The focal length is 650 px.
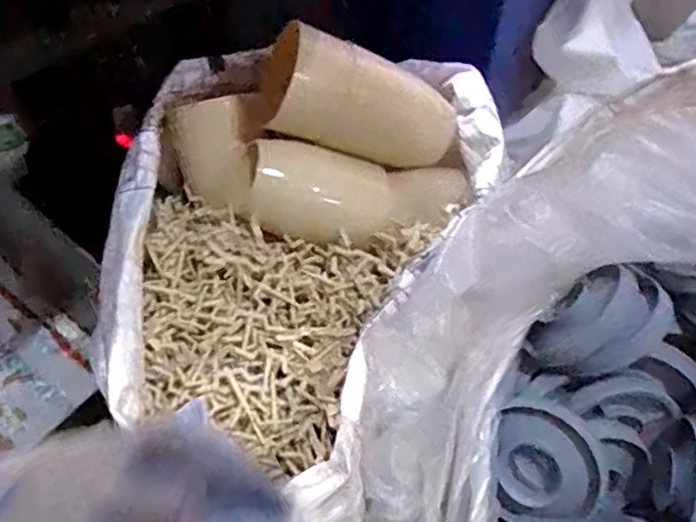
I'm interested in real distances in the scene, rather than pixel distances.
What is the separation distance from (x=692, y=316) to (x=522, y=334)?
18.2cm

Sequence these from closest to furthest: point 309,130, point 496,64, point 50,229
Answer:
point 309,130 → point 50,229 → point 496,64

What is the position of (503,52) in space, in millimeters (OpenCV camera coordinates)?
(305, -411, 1276)

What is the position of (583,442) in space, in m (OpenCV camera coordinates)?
(0.245, 0.189, 0.674)

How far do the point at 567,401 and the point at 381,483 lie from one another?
219mm

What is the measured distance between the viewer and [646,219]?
25.67 inches

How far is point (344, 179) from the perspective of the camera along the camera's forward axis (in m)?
0.908

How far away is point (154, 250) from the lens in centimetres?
83.1

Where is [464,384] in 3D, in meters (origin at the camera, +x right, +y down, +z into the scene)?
(0.124, 0.132, 0.693)

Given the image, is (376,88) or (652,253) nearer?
(652,253)

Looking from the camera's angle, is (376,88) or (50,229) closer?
(376,88)

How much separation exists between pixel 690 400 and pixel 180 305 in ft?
1.946

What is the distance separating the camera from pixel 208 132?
914 millimetres

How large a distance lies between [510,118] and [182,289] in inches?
37.70

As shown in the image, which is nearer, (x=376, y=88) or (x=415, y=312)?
(x=415, y=312)

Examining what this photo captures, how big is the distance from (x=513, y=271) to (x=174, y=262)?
1.394ft

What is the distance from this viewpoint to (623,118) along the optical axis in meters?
0.835

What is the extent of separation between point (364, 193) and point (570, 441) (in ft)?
1.381

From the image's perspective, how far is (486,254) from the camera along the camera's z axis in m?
0.680

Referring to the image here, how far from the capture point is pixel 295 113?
0.843 meters

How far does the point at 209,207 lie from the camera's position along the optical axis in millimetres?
919

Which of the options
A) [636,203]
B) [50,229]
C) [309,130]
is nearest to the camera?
[636,203]

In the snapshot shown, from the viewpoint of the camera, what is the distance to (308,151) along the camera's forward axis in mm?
885
